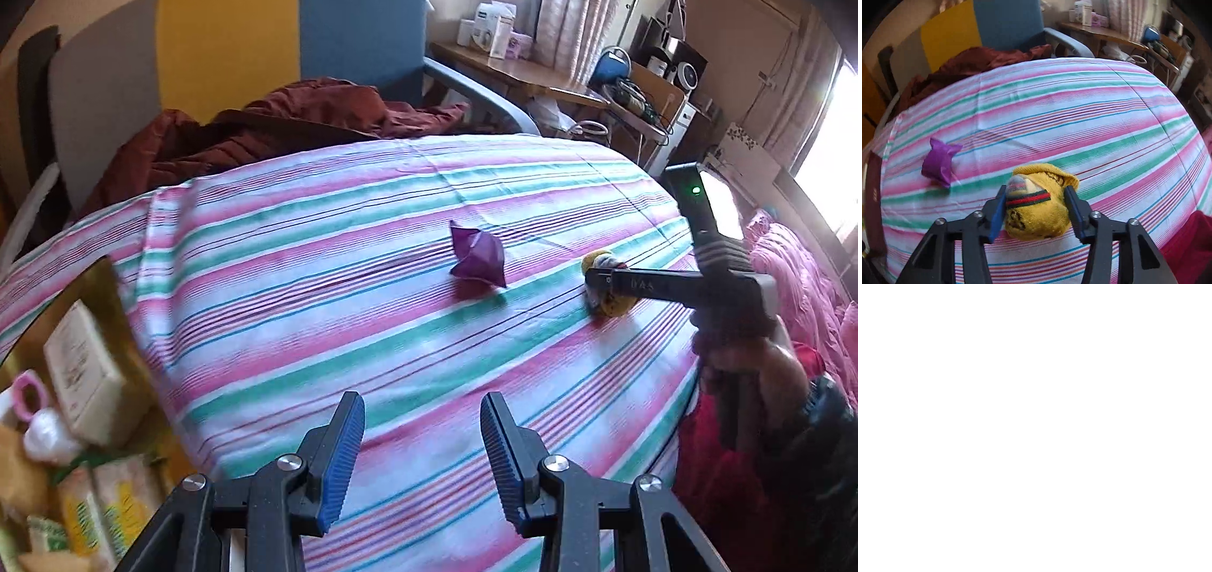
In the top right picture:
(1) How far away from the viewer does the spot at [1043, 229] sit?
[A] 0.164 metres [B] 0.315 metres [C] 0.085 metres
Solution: C
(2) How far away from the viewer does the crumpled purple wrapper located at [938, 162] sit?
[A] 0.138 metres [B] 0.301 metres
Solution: A
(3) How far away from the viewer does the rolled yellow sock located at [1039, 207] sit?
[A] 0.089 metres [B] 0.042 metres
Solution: A
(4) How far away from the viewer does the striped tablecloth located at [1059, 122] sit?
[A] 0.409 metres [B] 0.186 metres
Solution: B
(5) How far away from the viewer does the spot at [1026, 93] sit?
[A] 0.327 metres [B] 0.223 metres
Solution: B
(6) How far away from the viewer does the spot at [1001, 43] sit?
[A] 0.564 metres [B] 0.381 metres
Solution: A
